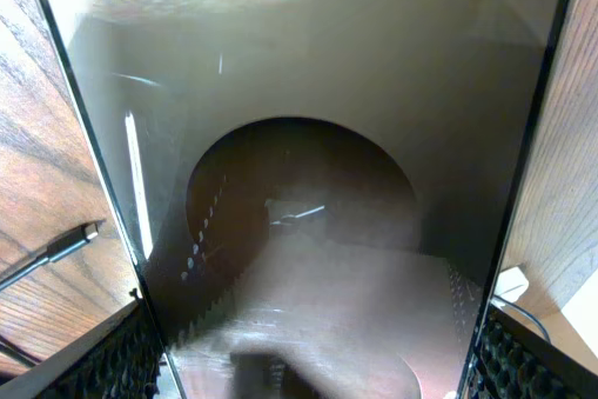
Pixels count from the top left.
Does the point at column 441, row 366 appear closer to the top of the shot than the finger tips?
No.
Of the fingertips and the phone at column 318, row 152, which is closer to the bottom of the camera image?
The fingertips.
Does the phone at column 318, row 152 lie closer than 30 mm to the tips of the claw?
No.
